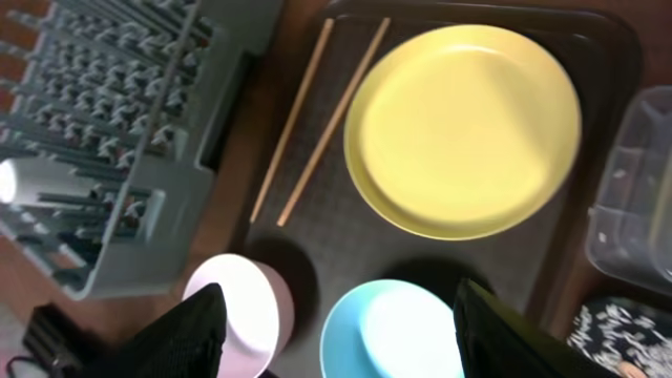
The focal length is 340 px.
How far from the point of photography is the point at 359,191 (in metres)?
0.33

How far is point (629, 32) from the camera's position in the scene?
0.836 feet

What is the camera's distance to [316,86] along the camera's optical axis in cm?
37.2

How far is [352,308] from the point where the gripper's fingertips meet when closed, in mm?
197

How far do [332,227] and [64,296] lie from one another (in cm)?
46.4

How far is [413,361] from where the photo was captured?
11.26 inches

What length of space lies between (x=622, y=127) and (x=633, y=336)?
0.15m

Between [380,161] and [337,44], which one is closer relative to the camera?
[380,161]

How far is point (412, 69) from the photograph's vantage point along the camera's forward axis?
12.61 inches

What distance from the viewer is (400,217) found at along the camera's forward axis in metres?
0.30

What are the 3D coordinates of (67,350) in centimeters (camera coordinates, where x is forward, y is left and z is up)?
(45.5, 35.8, -21.9)

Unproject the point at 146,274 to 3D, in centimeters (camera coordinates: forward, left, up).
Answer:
(38.4, 21.1, -9.9)

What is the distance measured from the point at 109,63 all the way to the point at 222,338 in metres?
0.58

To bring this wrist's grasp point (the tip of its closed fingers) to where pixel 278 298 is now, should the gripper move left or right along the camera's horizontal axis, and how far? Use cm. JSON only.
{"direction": "left", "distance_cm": 4.8}

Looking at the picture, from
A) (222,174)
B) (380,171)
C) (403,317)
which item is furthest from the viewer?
(222,174)

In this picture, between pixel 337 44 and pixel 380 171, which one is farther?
pixel 337 44

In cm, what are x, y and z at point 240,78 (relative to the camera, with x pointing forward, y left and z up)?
(40.6, 11.0, 13.1)

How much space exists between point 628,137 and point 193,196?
0.41m

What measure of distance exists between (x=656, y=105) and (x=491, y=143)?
0.356 feet

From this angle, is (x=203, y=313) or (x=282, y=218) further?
(x=282, y=218)

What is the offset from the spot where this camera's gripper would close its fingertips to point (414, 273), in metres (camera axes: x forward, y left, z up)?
(0.204, -0.071, -0.041)

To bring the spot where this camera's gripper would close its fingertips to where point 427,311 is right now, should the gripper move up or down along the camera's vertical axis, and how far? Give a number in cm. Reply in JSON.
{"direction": "down", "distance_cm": 6.8}

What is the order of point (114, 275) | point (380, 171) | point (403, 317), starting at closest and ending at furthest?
point (403, 317) → point (380, 171) → point (114, 275)

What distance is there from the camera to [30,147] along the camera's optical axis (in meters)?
0.58

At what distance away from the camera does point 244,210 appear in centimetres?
38.9

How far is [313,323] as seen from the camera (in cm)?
33.2

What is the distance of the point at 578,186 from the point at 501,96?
0.306 feet
